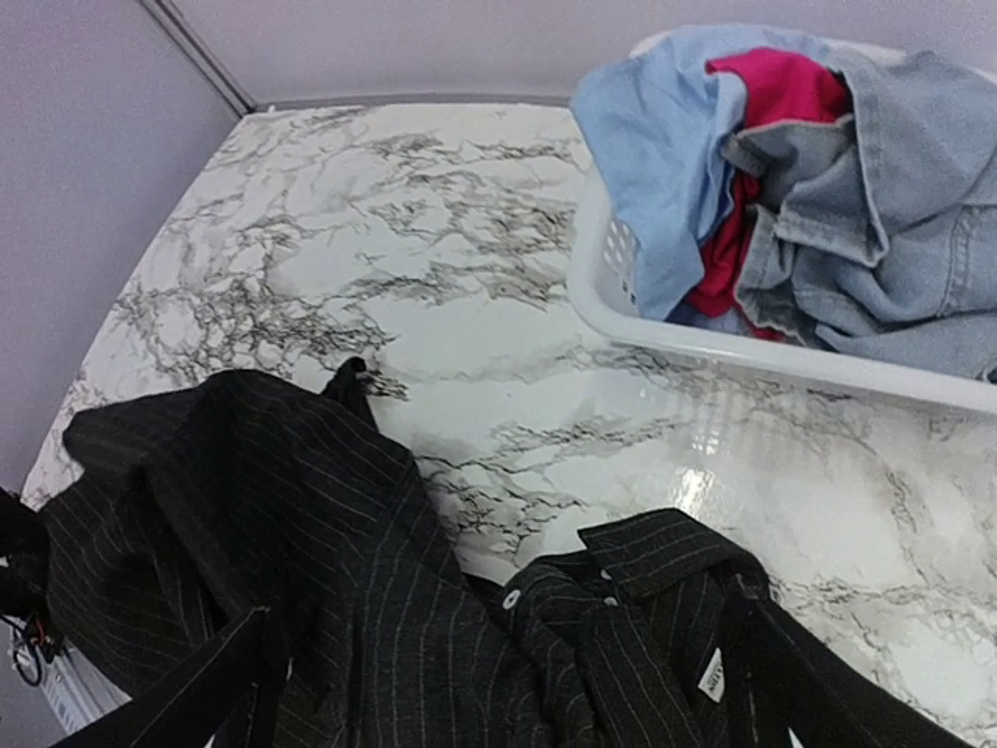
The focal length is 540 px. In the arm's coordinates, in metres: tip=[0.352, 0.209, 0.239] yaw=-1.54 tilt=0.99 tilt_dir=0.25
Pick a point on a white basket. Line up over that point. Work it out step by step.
White basket: at (600, 271)
Spot straight below the gripper: (611, 633)
Error right in the picture ≈ 0.022 m, ignoring height (the point only appears left of the landing spot because of the viewpoint)
Error up in the picture ≈ 0.172 m
Picture right, in the arm's axes = (cos(yaw), sin(yaw)) = (cos(-1.54), sin(-1.54)) = (0.031, -1.000)
Picture up, in the arm's axes = (-sin(yaw), cos(yaw)) = (1.000, 0.031)
Move = error right * picture right + error up * picture up = 0.022 * (0.031, -1.000) + 0.172 * (1.000, 0.031) = (0.173, -0.017) m
Goal = tip + move = (0.352, 0.209) + (0.173, -0.017) = (0.525, 0.192) m
Distance to move = sqrt(0.173^2 + (-0.017)^2) = 0.174 m
Lined up to begin with (within 0.02 m)? 0.174 >= 0.02, so no
